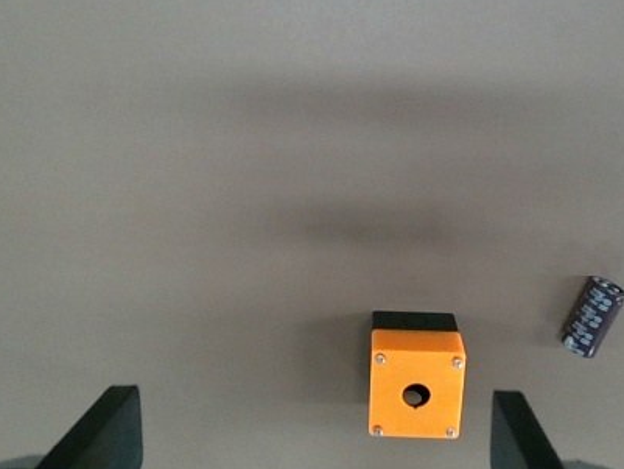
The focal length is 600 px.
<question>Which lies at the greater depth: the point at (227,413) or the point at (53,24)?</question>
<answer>point at (227,413)</answer>
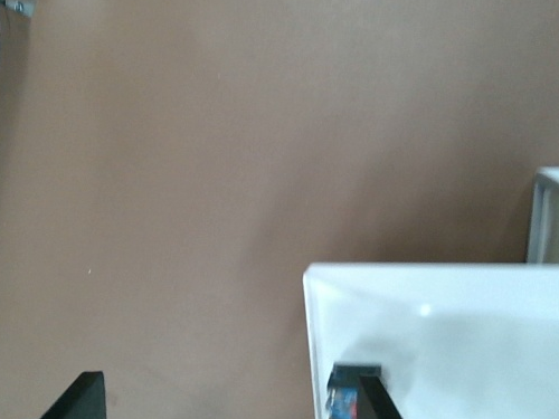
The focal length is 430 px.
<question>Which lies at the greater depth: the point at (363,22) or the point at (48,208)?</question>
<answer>point at (48,208)</answer>
